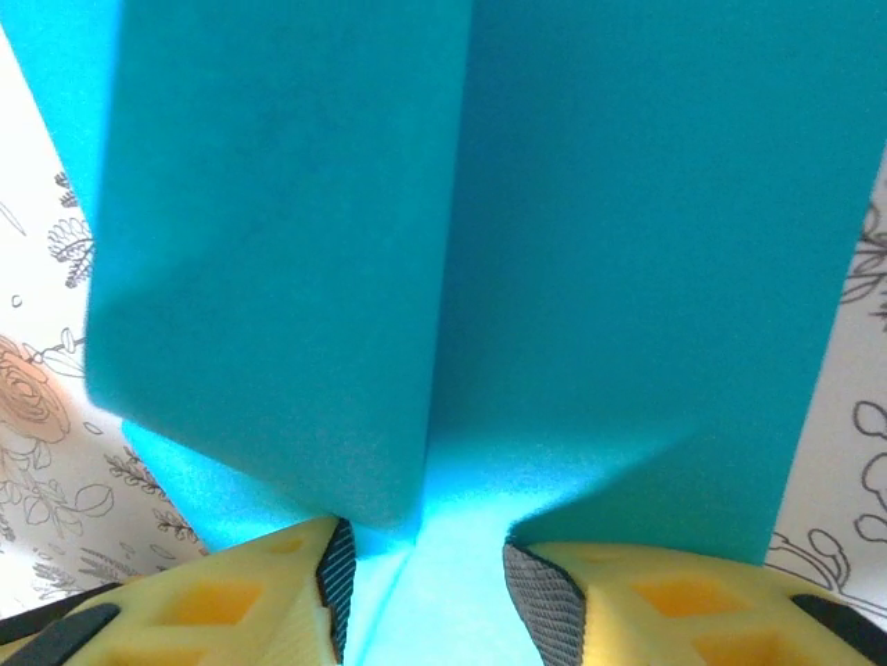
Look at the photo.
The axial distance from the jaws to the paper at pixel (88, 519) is 3.5 cm.
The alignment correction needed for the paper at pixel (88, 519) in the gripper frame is 9.3 cm left and 2.9 cm down.
